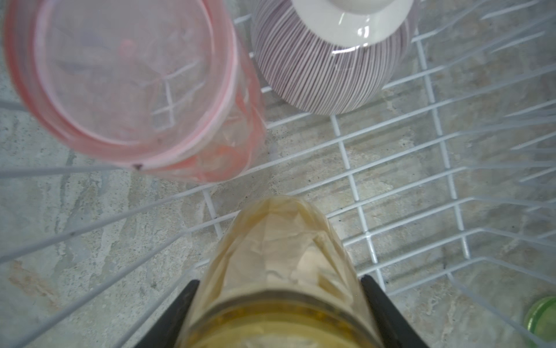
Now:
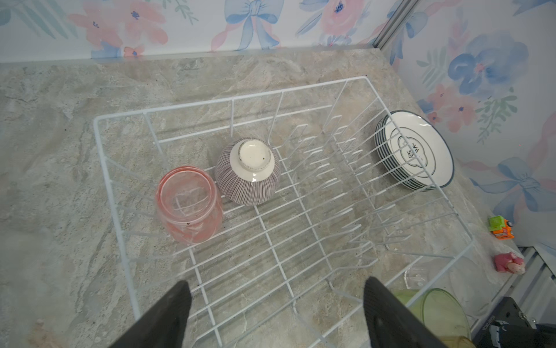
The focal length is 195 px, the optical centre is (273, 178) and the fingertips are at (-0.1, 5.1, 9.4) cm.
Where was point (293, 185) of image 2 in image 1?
[426, 73]
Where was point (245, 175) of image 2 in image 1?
[327, 21]
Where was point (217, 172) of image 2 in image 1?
[255, 25]
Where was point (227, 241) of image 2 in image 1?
[272, 178]
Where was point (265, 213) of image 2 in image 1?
[350, 135]
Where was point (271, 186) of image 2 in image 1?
[388, 65]
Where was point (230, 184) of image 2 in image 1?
[285, 55]
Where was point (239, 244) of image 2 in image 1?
[295, 188]
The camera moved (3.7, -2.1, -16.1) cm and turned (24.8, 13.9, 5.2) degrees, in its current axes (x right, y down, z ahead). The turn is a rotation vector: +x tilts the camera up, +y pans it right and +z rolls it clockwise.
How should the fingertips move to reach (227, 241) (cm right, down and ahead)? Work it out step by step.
Same point in image 1: (272, 178)
Lens distortion: small, but non-square pixels can throw off triangulation
Depth by eye ≈ 31.5 cm
Right of the camera ≈ -7.5 cm
Down from the camera ≈ 9.5 cm
Offset = (right, down, depth) − fingertips = (-7.5, 9.5, 31.5) − (-0.1, 5.1, 9.4) = (-7.4, 4.4, 22.1) cm
Between the fingers? no
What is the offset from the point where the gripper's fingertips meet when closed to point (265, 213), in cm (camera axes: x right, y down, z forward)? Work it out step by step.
Same point in image 1: (350, 135)
Lens distortion: small
With the camera's turn undone = (350, 135) rotated by (-24.8, -13.9, -5.2) degrees = (298, 217)
Disparity in x = 298 − 265 = 33 px
Pixels from centre = 298 − 273 = 25 px
Depth = (focal length × move right − pixels from centre × move ahead) ÷ disparity = (195 × 3.7 − 25 × (-16.1)) ÷ 33 = (721.5 − (-402.5)) ÷ 33 = 1124 ÷ 33 = 34.1 cm
Right of the camera ≈ -1.5 cm
Down from the camera ≈ 5.7 cm
Offset = (right, down, depth) − fingertips = (-1.5, 5.7, 34.1) − (-0.1, 5.1, 9.4) = (-1.4, 0.6, 24.7) cm
Between the fingers? no
